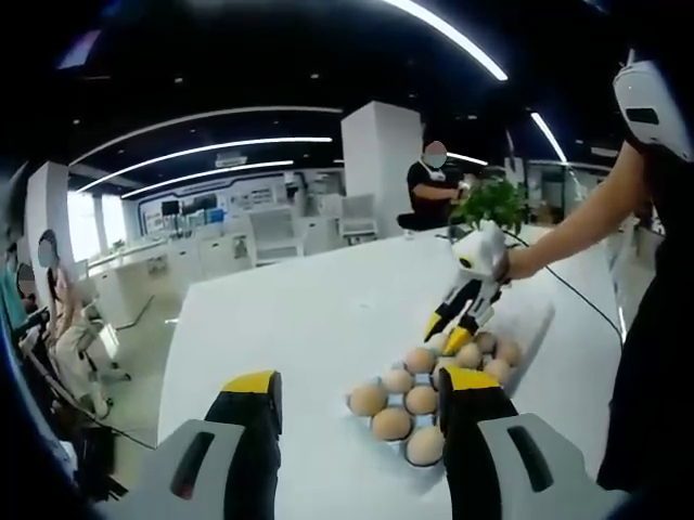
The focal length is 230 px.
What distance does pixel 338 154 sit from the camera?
17.506 ft

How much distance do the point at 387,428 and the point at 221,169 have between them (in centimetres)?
629.7

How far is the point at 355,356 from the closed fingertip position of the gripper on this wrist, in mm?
283

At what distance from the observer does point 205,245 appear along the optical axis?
2.105 m

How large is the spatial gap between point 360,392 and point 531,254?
1.118ft

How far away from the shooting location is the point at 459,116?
3449 millimetres

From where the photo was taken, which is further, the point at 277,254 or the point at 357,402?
the point at 277,254

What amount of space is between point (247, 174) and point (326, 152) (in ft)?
6.855

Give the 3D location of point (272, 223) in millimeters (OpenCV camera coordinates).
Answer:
(-732, -358, 1934)

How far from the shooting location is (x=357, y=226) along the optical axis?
2986mm

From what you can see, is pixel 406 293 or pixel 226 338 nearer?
pixel 226 338

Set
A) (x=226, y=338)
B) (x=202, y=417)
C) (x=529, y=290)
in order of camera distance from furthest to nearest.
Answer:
(x=529, y=290)
(x=226, y=338)
(x=202, y=417)

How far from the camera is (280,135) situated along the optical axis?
4201mm

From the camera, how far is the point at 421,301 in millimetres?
561

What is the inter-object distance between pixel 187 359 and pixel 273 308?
27.7cm

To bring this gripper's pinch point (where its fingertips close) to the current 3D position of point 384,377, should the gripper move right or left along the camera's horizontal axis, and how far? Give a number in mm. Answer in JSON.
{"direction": "right", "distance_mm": 40}

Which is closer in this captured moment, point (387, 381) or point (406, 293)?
point (387, 381)

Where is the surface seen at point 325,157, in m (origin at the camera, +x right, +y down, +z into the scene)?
(-0.738, -2.670, 5.321)

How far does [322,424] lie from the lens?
248 mm

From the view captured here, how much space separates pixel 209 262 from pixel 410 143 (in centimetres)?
347.9

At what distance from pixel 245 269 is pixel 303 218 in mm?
1179

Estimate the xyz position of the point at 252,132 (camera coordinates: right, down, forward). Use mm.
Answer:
(-2082, -2651, 3764)

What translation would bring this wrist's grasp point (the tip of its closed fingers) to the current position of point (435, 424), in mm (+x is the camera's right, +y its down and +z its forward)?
(90, 125, 72)

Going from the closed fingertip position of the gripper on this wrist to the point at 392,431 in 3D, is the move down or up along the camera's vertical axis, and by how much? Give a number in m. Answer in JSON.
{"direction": "down", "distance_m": 0.125}

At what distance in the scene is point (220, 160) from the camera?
472.8 cm

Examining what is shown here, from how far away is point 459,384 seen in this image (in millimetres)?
87

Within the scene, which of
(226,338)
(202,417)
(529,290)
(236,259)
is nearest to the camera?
(202,417)
